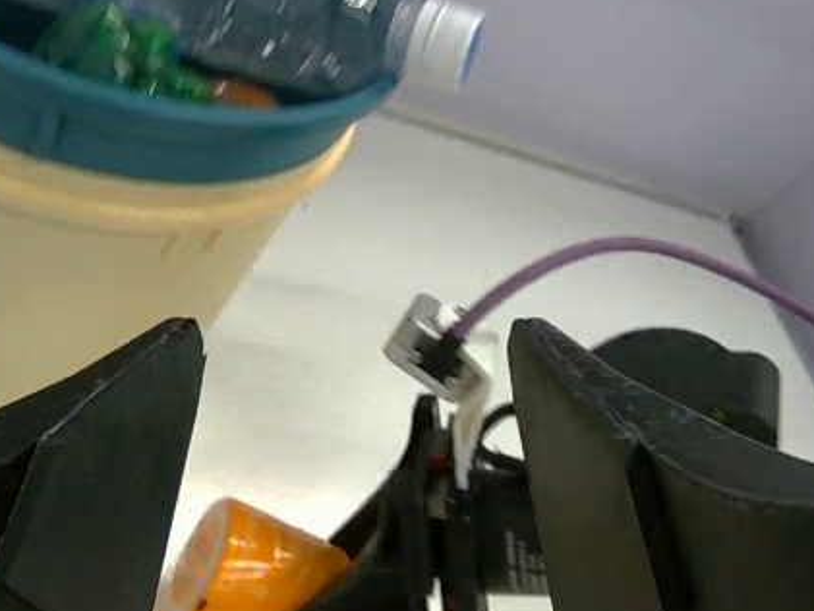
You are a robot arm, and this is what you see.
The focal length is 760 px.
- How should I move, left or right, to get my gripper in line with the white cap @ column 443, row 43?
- Hmm, right.
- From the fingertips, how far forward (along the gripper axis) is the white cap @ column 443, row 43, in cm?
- Close to 14.2 centimeters.
